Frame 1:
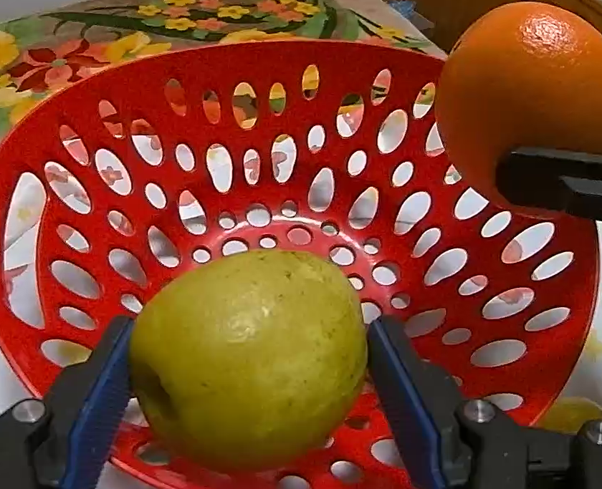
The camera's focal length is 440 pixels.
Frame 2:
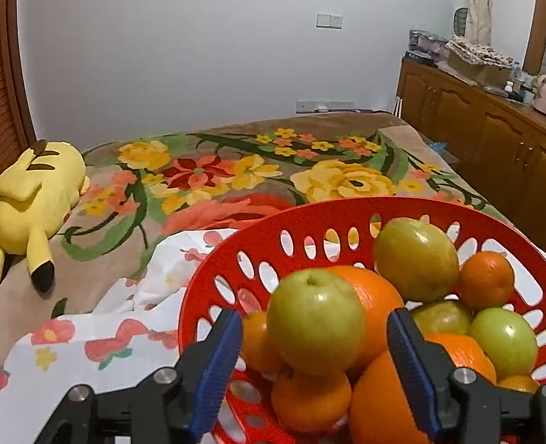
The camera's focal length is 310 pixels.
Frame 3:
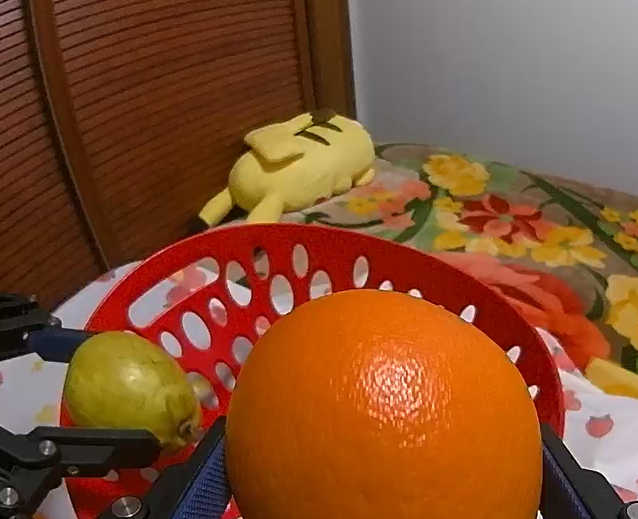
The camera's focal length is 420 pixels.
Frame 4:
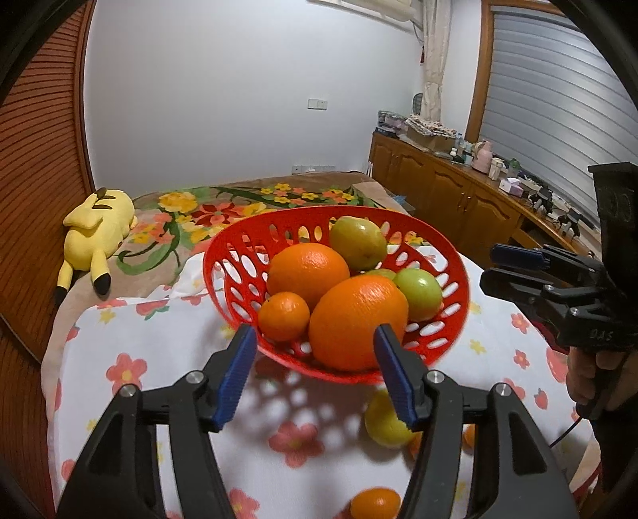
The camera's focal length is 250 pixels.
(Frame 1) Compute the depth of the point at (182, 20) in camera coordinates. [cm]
95 centimetres
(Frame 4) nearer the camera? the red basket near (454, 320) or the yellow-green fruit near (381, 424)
the yellow-green fruit
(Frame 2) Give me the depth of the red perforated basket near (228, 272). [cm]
19 centimetres
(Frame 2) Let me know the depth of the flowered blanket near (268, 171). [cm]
99 centimetres
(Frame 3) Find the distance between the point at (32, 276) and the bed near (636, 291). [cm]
123 centimetres
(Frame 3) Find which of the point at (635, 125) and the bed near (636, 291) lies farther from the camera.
the point at (635, 125)
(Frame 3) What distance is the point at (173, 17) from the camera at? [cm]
78 centimetres
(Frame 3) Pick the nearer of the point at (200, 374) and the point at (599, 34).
the point at (200, 374)
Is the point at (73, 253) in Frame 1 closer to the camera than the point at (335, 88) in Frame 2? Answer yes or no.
yes
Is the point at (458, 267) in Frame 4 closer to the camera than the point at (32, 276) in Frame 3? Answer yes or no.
yes
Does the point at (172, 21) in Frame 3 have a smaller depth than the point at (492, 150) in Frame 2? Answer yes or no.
yes
